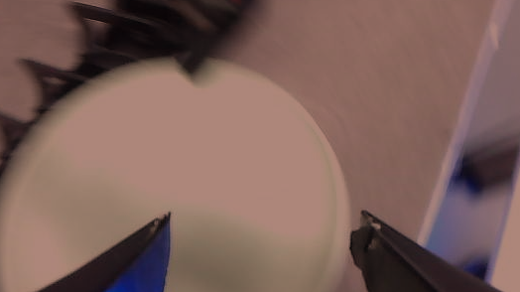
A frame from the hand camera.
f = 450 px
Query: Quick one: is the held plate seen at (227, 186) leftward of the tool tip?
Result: Yes
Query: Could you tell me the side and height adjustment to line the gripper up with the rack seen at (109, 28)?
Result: 159 mm to the left and 13 mm up.
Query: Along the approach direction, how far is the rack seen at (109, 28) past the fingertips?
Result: Around 360 mm to go.
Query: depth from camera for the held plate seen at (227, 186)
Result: It's about 290 mm away.
